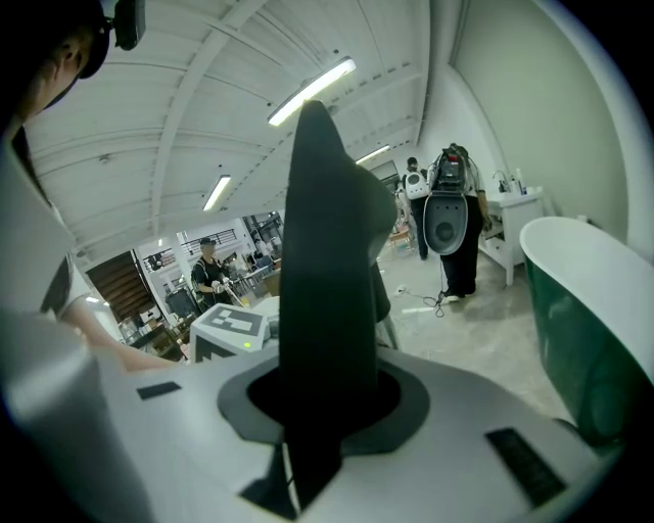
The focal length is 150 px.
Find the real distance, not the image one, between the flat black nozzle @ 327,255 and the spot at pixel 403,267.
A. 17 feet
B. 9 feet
B. 9 feet
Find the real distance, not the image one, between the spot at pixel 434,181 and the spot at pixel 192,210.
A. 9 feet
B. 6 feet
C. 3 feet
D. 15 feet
D. 15 feet
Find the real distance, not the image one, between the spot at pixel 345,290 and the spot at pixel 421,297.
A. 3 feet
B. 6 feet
B. 6 feet
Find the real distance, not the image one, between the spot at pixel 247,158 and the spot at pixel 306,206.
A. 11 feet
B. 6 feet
A. 11 feet
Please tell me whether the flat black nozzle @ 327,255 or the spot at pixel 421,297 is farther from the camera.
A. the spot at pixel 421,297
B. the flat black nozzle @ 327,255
A. the spot at pixel 421,297
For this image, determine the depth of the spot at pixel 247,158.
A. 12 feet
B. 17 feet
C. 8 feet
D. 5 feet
C. 8 feet
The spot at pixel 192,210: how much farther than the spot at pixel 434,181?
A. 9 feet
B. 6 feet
B. 6 feet
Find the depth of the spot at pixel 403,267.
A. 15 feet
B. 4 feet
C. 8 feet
C. 8 feet
